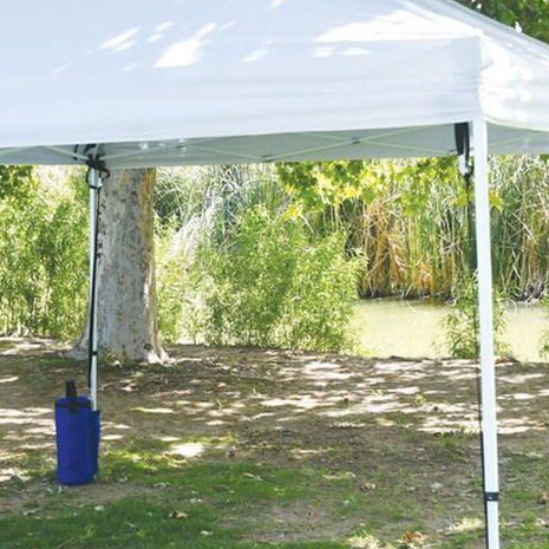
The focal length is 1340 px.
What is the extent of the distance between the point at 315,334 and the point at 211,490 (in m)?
5.73

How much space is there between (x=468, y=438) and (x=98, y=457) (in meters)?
2.19

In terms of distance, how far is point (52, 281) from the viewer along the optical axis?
41.3ft

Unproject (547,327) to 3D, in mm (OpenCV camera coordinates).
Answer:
(2489, 495, 12533)

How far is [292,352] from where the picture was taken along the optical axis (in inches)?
456

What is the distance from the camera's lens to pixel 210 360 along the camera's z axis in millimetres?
10913

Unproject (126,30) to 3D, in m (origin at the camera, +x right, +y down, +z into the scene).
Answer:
(-0.44, -0.73, 4.00)

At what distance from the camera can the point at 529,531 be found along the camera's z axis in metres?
5.74

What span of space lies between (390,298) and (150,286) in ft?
15.3

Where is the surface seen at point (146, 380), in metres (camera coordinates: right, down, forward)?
(-0.94, 0.78, 9.82)

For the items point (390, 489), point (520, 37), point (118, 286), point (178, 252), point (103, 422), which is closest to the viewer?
point (520, 37)

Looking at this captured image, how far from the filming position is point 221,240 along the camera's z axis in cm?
1364

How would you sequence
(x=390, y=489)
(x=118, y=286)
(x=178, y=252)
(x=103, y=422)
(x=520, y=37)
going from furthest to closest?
1. (x=178, y=252)
2. (x=118, y=286)
3. (x=103, y=422)
4. (x=390, y=489)
5. (x=520, y=37)

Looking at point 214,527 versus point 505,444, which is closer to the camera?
point 214,527

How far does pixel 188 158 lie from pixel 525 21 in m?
1.81

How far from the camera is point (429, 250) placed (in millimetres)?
13393

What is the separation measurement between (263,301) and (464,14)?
23.7 ft

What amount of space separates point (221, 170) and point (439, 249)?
2425 millimetres

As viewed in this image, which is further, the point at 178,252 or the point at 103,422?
the point at 178,252

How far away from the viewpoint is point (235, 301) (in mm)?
12240

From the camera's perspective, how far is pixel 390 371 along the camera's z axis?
10.6m

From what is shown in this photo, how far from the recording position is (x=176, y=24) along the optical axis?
157 inches

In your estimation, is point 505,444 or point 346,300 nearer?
point 505,444
